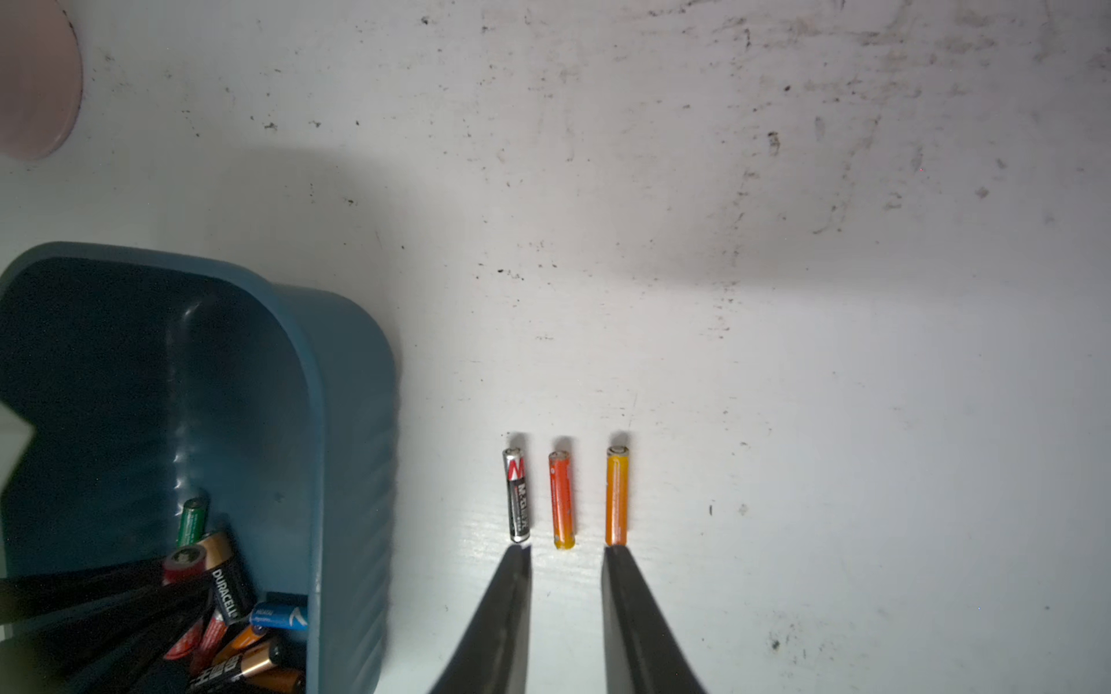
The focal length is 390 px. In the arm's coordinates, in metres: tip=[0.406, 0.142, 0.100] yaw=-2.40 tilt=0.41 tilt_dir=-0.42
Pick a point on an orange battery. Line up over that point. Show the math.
Orange battery: at (557, 461)
Spot straight below the gripper: (590, 441)
Error right in the image ≈ -0.015 m
Error up in the image ≈ -0.008 m
Image right, in the arm's axes = (cos(yaw), sin(yaw)) = (cos(-2.40), sin(-2.40)) = (-0.737, -0.675)
Image up, in the arm's axes = (-sin(yaw), cos(yaw)) = (0.675, -0.737)
Move = error right × image right + error up × image up = -0.015 × (-0.737, -0.675) + (-0.008) × (0.675, -0.737) = (0.006, 0.016) m
Target = tip + move = (0.406, 0.142) + (0.006, 0.016) = (0.412, 0.158) m
Length of the move = √(0.006² + 0.016²) = 0.017 m
Already lined up (within 0.02 m)? 0.017 < 0.02, so yes
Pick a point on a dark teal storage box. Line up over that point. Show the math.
Dark teal storage box: at (183, 374)
Spot straight below the gripper: (590, 441)
Error right in the image ≈ -0.233 m
Error up in the image ≈ 0.022 m
Image right, in the arm's axes = (cos(yaw), sin(yaw)) = (cos(-2.40), sin(-2.40)) = (-0.737, -0.675)
Image up, in the arm's axes = (-sin(yaw), cos(yaw)) = (0.675, -0.737)
Move = error right × image right + error up × image up = -0.233 × (-0.737, -0.675) + 0.022 × (0.675, -0.737) = (0.187, 0.141) m
Target = tip + move = (0.406, 0.142) + (0.187, 0.141) = (0.593, 0.283) m
Length of the move = √(0.187² + 0.141²) = 0.234 m
Already lined up (within 0.02 m)? 0.234 ≥ 0.02, so no
